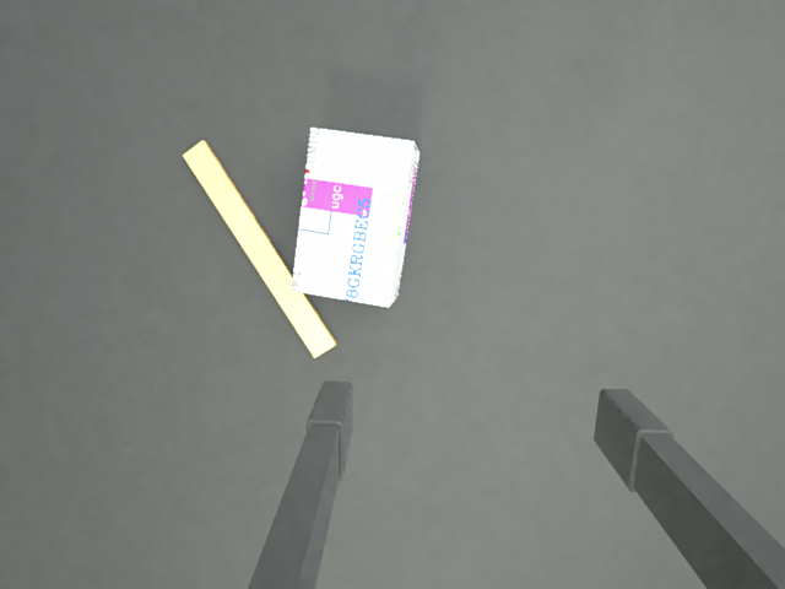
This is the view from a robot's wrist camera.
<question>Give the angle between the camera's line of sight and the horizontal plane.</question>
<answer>About 79 degrees</answer>
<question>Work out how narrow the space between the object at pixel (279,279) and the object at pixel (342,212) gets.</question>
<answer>About 0.8 cm</answer>
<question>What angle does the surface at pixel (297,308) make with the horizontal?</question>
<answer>About 0 degrees</answer>
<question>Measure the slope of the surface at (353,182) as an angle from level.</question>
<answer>About 0 degrees</answer>
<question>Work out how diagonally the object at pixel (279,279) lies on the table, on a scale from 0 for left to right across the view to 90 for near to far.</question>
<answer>About 57 degrees</answer>
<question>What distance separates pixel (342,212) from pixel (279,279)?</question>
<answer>About 6.5 cm</answer>
